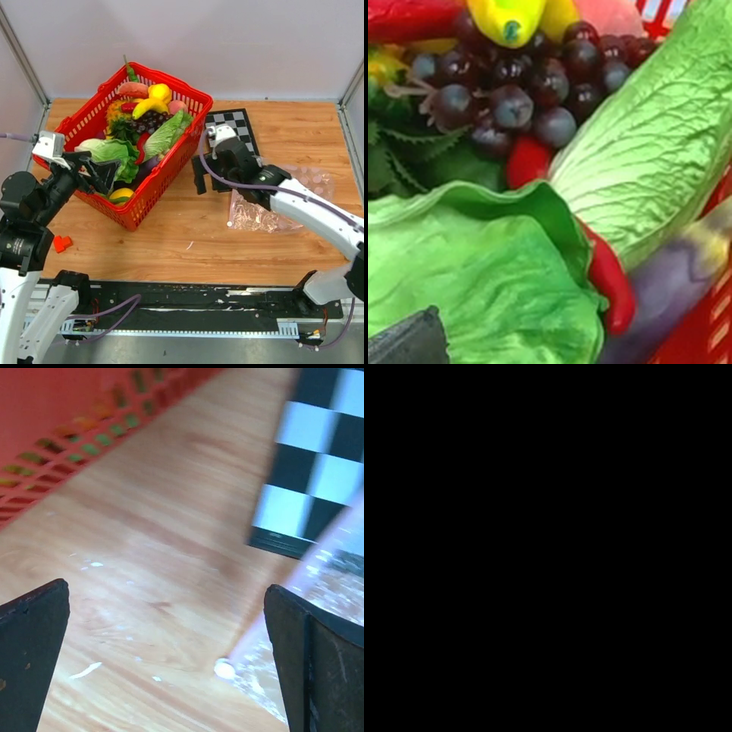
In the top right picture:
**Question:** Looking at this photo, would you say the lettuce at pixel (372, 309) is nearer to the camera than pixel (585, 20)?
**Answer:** Yes

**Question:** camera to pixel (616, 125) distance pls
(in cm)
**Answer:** Somewhere near 37.3 cm.

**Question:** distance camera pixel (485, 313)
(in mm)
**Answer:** It's about 251 mm away.

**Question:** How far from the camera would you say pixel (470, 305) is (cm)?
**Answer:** About 25.0 cm from the camera.

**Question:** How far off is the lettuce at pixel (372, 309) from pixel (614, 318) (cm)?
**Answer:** Estimated: 9.0 cm.

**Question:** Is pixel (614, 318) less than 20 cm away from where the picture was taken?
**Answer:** No

